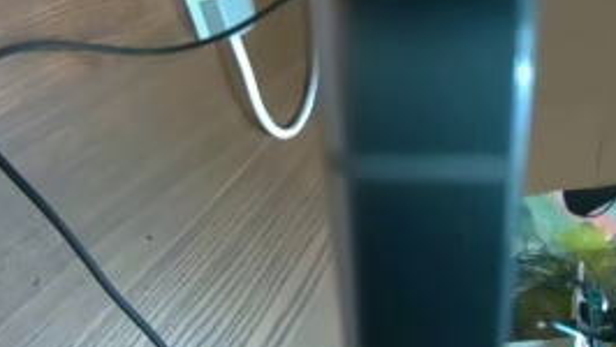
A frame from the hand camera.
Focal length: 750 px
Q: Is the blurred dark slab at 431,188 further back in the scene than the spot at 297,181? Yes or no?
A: no
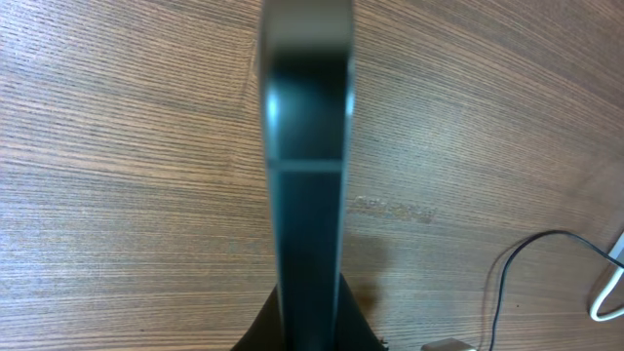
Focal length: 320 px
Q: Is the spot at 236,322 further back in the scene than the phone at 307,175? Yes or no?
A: yes
